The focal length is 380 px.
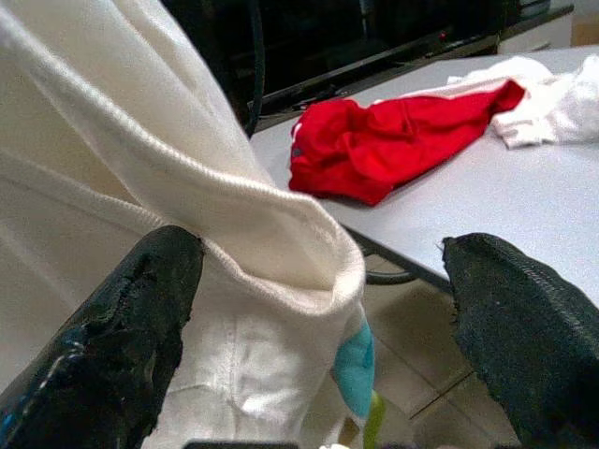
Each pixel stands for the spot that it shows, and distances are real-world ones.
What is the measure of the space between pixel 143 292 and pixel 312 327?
0.05 m

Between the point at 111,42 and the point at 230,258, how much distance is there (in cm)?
5.6

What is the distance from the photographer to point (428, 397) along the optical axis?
3.030 ft

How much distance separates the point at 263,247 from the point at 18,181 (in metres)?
0.06

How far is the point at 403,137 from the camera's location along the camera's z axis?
1.550ft

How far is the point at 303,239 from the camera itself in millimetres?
103

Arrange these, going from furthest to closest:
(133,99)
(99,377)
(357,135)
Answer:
1. (357,135)
2. (133,99)
3. (99,377)

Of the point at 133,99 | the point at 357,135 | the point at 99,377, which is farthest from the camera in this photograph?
the point at 357,135

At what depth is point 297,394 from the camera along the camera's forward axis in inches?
4.53

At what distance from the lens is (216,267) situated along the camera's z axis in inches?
3.88

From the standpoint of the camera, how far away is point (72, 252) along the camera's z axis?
0.10m

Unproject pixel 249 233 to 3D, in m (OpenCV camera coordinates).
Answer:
(-0.012, 0.004, 0.097)

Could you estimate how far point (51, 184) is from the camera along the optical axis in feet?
0.30

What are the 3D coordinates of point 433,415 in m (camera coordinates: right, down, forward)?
(0.331, 0.468, 0.876)

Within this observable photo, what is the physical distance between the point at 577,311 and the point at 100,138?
95mm

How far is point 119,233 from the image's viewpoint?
98 millimetres

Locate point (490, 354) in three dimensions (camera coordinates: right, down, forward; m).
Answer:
(0.041, 0.028, 0.077)

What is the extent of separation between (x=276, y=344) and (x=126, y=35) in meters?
0.09

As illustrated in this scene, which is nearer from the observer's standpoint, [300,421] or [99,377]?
[99,377]

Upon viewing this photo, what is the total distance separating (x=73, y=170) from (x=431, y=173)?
1.286 feet

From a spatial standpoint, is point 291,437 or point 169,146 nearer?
point 169,146

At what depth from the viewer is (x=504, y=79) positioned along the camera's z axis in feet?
1.87

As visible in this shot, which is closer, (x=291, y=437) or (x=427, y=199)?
(x=291, y=437)
